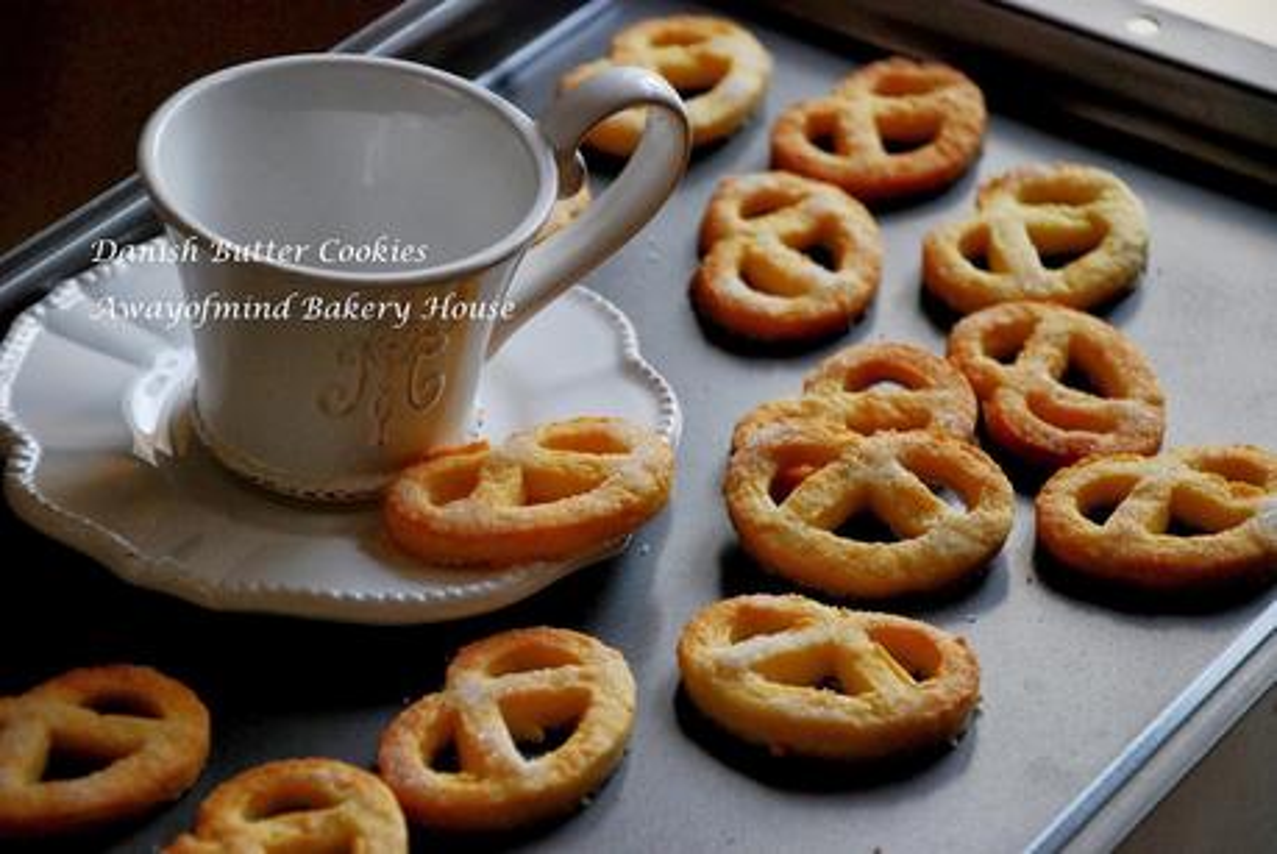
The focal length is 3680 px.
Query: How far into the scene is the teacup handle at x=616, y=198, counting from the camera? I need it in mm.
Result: 733 millimetres
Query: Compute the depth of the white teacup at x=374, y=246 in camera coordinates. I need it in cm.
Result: 74.1 centimetres
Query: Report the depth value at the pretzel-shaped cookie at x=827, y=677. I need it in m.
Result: 0.704 metres
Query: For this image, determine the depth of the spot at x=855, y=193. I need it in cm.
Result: 82.9 centimetres
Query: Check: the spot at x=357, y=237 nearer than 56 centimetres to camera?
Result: No
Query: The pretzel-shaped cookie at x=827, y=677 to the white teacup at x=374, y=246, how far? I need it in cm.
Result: 12.9 centimetres
